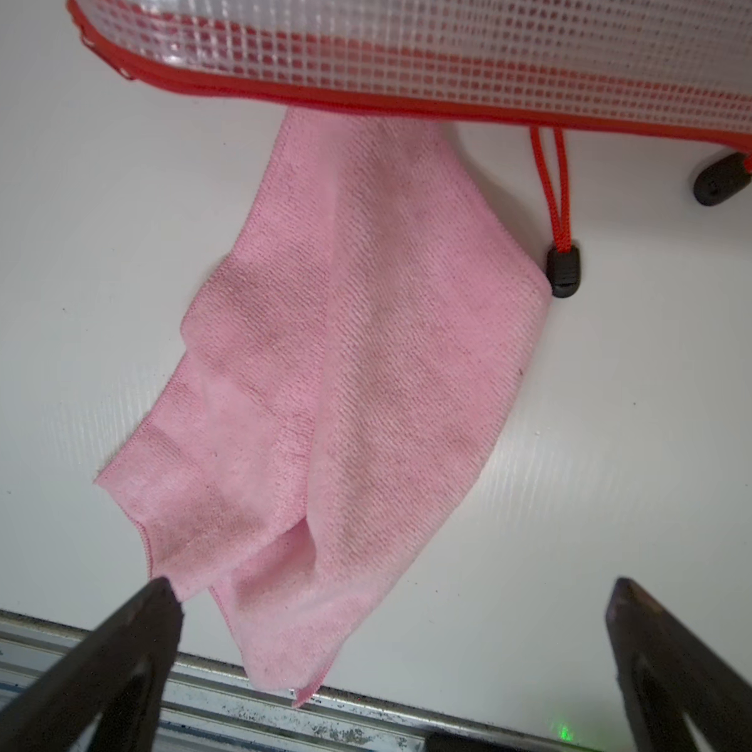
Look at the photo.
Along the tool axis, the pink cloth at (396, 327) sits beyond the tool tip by 12.1 centimetres.
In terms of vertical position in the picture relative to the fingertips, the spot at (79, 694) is further down.
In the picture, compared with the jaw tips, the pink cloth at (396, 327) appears higher.
